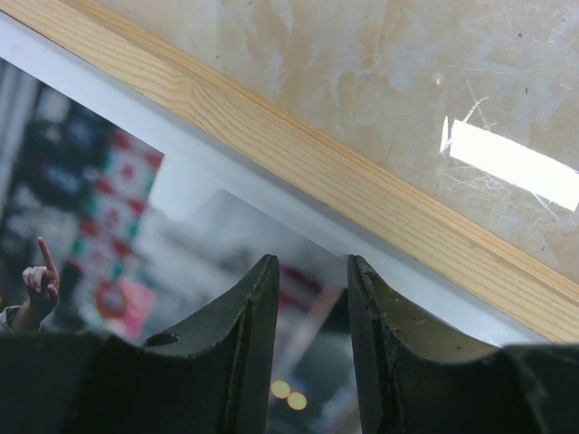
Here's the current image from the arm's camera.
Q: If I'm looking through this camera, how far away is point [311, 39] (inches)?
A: The depth is 5.7 inches.
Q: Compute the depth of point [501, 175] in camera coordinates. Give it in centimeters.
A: Approximately 13.6 centimeters.
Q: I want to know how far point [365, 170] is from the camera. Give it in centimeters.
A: Point [365, 170] sits about 14.1 centimeters away.
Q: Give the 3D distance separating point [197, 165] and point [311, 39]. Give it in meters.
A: That's roughly 0.066 meters.
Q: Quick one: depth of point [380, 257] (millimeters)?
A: It's roughly 148 millimeters from the lens.
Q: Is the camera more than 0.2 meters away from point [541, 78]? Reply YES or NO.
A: NO.
